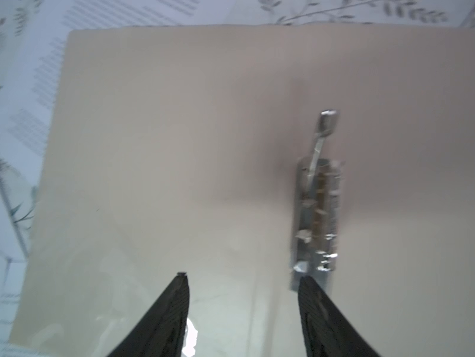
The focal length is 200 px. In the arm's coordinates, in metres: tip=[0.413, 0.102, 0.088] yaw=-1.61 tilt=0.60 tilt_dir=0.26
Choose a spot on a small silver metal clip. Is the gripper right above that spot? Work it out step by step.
Small silver metal clip: pixel (318, 186)
Spot straight below the gripper: (258, 249)
Offset right in the image ~ 0.048 m
Offset up in the image ~ 0.048 m
Image right, in the arm's axes = (cos(yaw), sin(yaw)) = (cos(-1.61), sin(-1.61)) = (-0.039, -0.999)
Image up, in the arm's axes = (-sin(yaw), cos(yaw)) = (0.999, -0.039)
Move = offset right * image right + offset up * image up = 0.048 * (-0.039, -0.999) + 0.048 * (0.999, -0.039) = (0.046, -0.050) m
New position = tip + move = (0.413, 0.102) + (0.046, -0.050) = (0.459, 0.052) m
Length of the move = sqrt(0.046**2 + (-0.050)**2) = 0.068 m
Lined up (within 0.02 m)? 0.068 >= 0.02, so no
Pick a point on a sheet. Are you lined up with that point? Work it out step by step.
Sheet: pixel (183, 127)
Spot straight below the gripper: (258, 249)
Offset right in the image ~ -0.068 m
Offset up in the image ~ 0.100 m
Image right, in the arm's axes = (cos(yaw), sin(yaw)) = (cos(-1.61), sin(-1.61)) = (-0.039, -0.999)
Image up, in the arm's axes = (-sin(yaw), cos(yaw)) = (0.999, -0.039)
Move = offset right * image right + offset up * image up = -0.068 * (-0.039, -0.999) + 0.100 * (0.999, -0.039) = (0.103, 0.064) m
New position = tip + move = (0.413, 0.102) + (0.103, 0.064) = (0.516, 0.166) m
Length of the move = sqrt(0.103**2 + 0.064**2) = 0.121 m
Lined up (within 0.02 m)? 0.121 >= 0.02, so no
